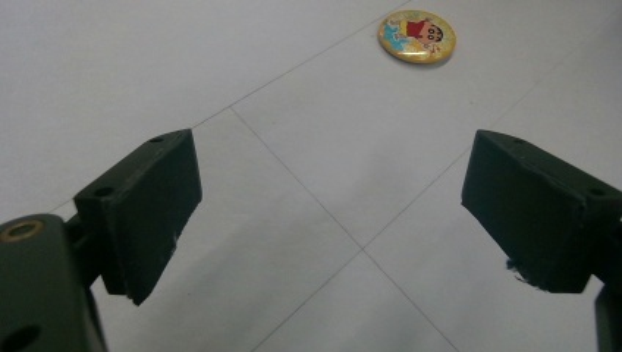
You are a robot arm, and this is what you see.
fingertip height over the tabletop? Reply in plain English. I'd estimate 3.2 centimetres.
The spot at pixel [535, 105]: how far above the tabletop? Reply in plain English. Its height is 0.0 centimetres.
